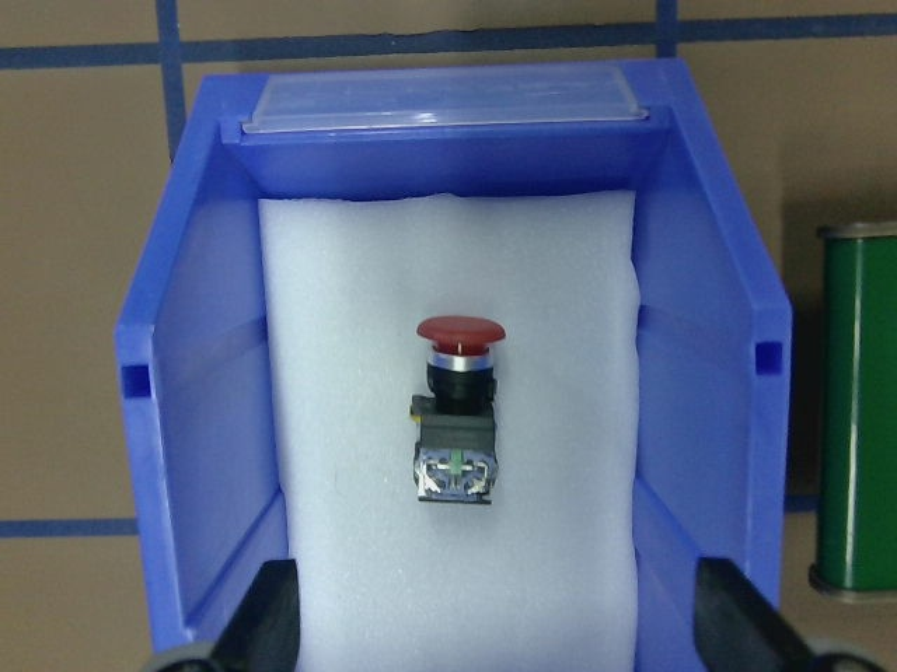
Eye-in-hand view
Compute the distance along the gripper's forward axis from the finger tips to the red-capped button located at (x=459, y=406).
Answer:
120 mm
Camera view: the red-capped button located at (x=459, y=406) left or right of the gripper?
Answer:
left
